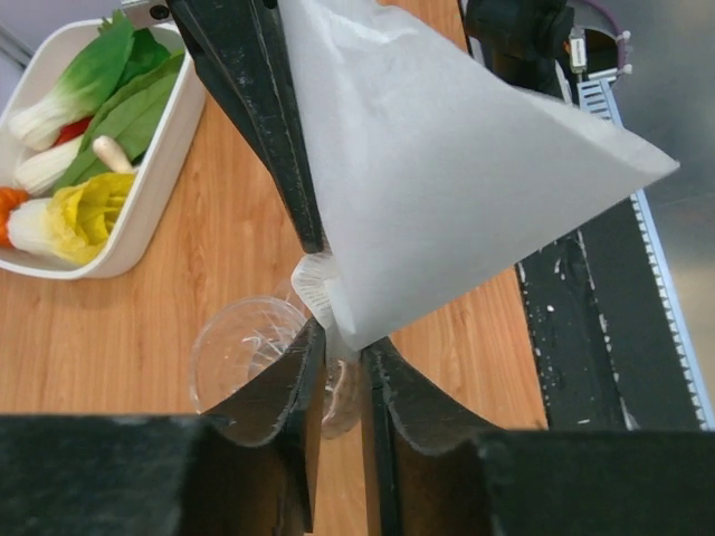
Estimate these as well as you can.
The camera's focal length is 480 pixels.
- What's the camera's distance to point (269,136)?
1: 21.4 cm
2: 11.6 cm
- 2: 11.6 cm
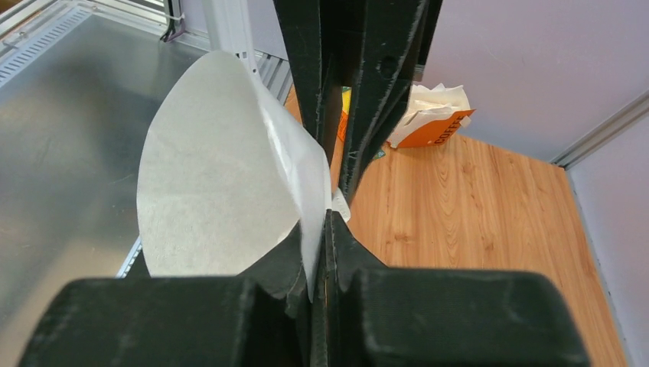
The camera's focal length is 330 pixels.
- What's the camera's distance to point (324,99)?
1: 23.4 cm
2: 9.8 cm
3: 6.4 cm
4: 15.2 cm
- 4: 15.2 cm
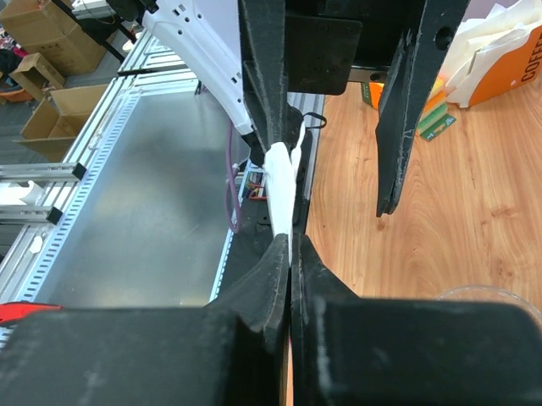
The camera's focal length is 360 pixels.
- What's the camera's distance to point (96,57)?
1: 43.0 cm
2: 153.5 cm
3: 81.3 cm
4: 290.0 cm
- 4: 290.0 cm
